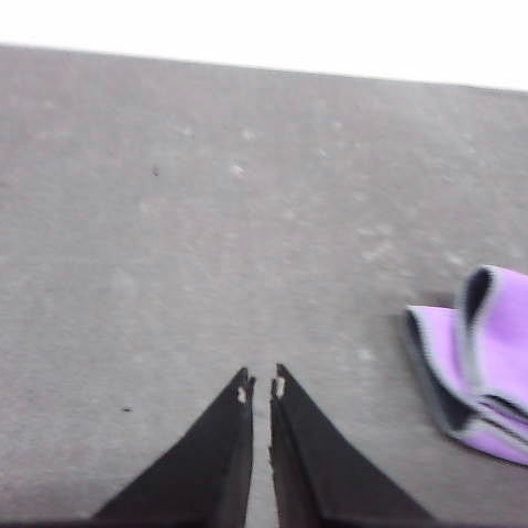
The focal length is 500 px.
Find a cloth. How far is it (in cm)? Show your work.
Position in the image: (523, 369)
Opposite edges: (502, 268), (502, 459)
Size in pixels = 459 − 268 = 191 px
True size ≈ 11.9 cm
Depth = focal length × true size ÷ size in pixels = 500 × 11.9 ÷ 191 = 31.2 cm
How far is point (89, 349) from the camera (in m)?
0.306
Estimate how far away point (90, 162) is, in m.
0.463
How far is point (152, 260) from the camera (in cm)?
37.4
